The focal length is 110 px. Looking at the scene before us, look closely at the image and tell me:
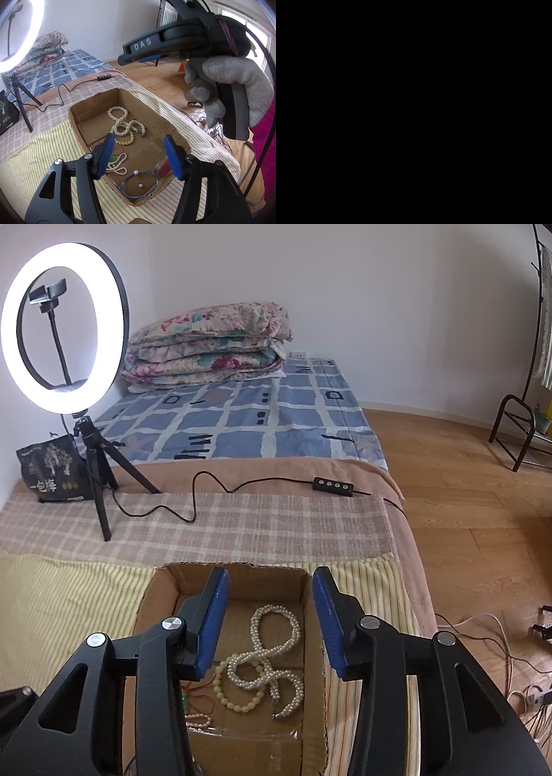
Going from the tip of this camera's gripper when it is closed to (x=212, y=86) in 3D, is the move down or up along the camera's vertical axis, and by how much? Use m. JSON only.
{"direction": "up", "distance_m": 0.059}

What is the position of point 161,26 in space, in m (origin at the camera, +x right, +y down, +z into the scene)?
(0.018, -0.065, 0.064)

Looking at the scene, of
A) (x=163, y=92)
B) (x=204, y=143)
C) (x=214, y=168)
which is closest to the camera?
(x=214, y=168)

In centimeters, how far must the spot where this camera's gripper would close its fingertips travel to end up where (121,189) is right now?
11.1

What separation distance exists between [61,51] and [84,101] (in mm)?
902

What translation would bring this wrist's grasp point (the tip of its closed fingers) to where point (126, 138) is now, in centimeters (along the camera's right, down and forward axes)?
(-2.9, 3.9, 12.4)

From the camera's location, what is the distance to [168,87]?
118.7 cm

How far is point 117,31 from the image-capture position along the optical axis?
1.354 metres

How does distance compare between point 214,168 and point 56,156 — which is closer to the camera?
point 214,168

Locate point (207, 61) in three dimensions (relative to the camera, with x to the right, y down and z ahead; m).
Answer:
(0.060, -0.042, 0.072)

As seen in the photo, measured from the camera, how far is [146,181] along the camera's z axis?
0.593 ft

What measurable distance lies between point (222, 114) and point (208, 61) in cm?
6.1

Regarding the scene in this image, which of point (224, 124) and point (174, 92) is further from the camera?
point (174, 92)

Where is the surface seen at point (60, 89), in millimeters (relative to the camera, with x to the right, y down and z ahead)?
(-353, -89, 382)

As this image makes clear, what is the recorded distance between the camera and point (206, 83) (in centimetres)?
9.5

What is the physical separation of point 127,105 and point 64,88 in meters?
0.324

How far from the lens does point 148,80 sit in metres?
1.243

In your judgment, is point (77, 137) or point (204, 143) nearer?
point (77, 137)

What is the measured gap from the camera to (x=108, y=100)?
0.308 m

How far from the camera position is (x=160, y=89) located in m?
1.120

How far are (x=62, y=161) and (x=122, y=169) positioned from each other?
0.516 feet

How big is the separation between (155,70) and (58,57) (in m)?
1.305

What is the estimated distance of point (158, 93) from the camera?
1.044 metres

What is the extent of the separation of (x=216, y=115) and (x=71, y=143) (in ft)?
0.966

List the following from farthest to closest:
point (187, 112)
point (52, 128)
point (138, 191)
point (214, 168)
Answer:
point (187, 112) → point (52, 128) → point (138, 191) → point (214, 168)

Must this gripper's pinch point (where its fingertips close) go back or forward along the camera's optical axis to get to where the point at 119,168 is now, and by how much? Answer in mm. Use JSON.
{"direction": "forward", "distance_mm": 64}

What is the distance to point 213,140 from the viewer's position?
11.54 inches
